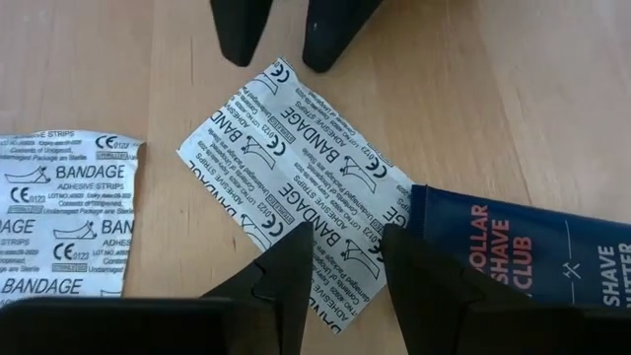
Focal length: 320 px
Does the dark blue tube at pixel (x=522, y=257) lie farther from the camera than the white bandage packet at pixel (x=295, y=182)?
No.
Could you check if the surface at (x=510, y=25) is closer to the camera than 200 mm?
Yes.
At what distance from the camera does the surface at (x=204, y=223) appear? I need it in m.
0.109
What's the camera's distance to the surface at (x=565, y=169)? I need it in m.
0.107
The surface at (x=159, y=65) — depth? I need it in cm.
12.6
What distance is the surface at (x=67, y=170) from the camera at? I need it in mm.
116
